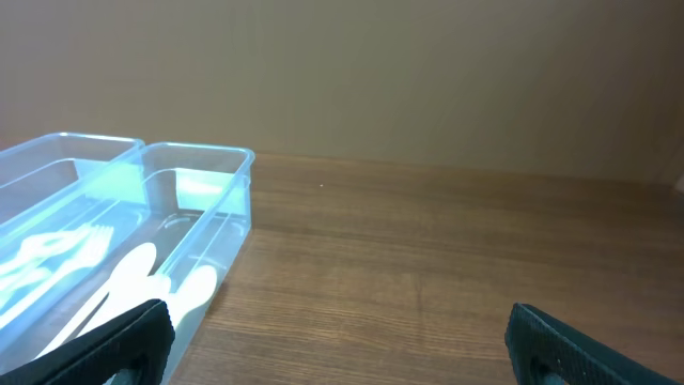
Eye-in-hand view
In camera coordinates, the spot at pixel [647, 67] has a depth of 521 millimetres.
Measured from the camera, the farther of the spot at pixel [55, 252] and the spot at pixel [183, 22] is the spot at pixel [183, 22].
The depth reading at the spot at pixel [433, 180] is 581 millimetres.
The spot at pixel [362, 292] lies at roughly 353 millimetres from the camera.
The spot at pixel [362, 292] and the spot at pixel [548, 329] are 286 millimetres apart.
